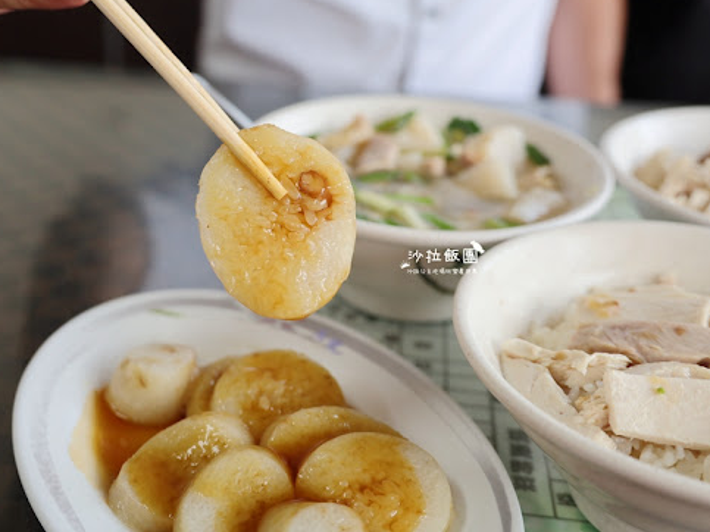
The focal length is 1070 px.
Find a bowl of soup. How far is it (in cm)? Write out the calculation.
Location: (444, 188)
Edges: (256, 121), (612, 182)
Apparent size = √((612 − 256)² + (182 − 121)²) = 361 px
Actual size ≈ 15.9 cm
Distance = focal length × actual size / apparent size = 1070 × 15.9 / 361 = 47.1 cm
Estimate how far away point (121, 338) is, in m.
0.40
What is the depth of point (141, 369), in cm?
36.7
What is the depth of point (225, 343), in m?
0.40
